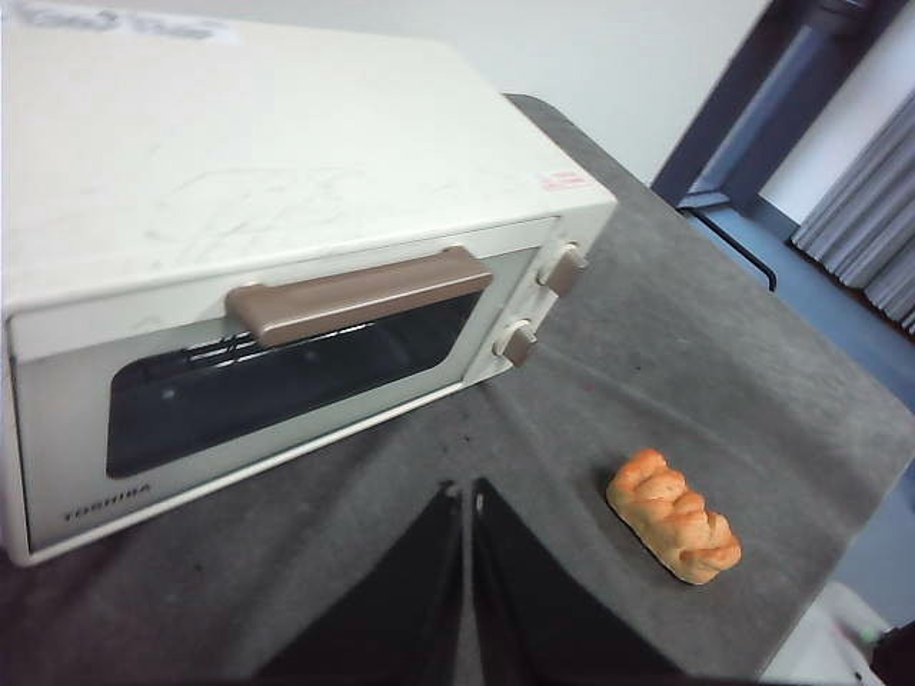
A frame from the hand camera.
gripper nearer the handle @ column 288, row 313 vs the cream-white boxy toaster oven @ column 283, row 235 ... The handle.
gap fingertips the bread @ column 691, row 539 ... 39.9 cm.
